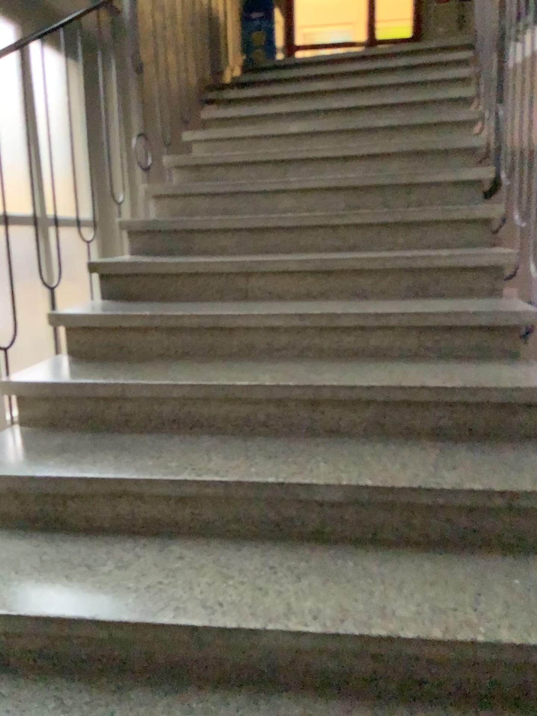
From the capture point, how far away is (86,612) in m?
1.18

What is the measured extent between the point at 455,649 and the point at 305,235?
174cm

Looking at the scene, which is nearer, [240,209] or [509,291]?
[509,291]

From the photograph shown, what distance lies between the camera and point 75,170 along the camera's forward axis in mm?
3305

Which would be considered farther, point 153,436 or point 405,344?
point 405,344

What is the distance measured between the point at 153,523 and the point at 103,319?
83 centimetres

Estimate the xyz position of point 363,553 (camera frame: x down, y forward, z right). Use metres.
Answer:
(0.47, 1.34, 0.22)

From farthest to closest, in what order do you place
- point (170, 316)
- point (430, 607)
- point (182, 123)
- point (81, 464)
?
point (182, 123), point (170, 316), point (81, 464), point (430, 607)

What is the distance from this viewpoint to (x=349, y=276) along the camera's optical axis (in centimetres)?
223

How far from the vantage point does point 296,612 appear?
1146 mm

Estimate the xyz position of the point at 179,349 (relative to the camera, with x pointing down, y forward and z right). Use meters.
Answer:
(0.00, 1.97, -0.30)

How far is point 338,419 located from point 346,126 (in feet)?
7.51

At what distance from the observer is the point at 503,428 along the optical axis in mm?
1571

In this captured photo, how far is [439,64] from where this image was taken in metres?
3.71

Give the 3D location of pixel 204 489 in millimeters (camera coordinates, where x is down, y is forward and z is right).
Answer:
(343, 1435, -156)

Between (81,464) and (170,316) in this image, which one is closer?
(81,464)

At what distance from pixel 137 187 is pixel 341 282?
3.82 ft

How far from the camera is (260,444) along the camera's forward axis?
5.27 ft

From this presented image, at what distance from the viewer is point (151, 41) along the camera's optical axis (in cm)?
344

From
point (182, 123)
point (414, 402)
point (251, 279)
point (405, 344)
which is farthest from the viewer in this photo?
point (182, 123)

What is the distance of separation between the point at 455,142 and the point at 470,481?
218cm

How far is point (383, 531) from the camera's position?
139cm

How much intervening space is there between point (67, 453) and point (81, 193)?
2.13 meters
